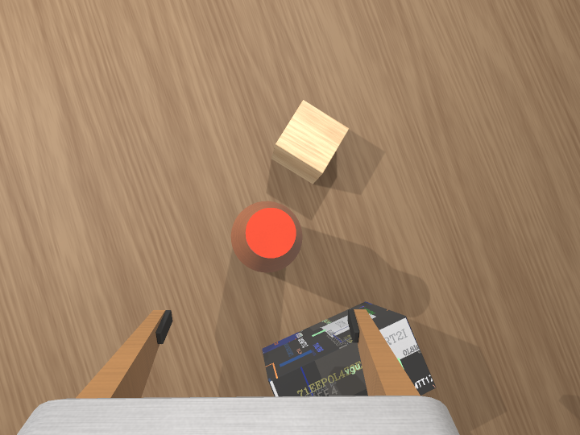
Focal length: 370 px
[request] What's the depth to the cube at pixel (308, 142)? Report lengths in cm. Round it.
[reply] 31
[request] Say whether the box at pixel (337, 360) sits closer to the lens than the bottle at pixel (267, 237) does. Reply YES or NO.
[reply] NO
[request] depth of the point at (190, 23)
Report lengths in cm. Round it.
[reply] 36
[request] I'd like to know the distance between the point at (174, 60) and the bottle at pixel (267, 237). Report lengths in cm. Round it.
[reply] 23
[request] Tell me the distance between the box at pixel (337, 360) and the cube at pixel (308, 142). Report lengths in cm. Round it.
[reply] 17
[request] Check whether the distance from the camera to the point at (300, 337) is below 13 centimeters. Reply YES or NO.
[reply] NO
